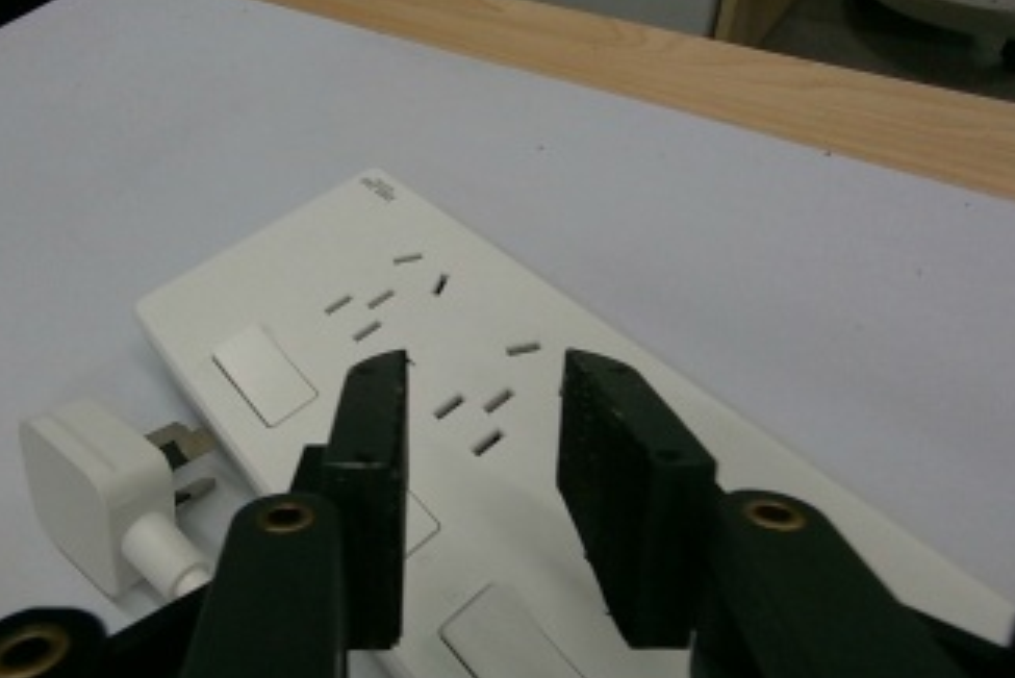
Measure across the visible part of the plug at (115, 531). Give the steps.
True size ≈ 3.7 cm
Endpoints: (115, 420), (115, 592)
Apparent size = 592 - 420 = 172 px
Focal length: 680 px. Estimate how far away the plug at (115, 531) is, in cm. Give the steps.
Depth = focal length × true size / apparent size = 680 × 3.7 / 172 = 14.6 cm
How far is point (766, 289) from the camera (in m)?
0.194
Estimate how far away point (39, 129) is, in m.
0.300
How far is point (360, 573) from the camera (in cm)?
7.4
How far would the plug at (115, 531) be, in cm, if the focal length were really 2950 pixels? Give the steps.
Depth = focal length × true size / apparent size = 2950 × 3.7 / 172 = 63.5 cm
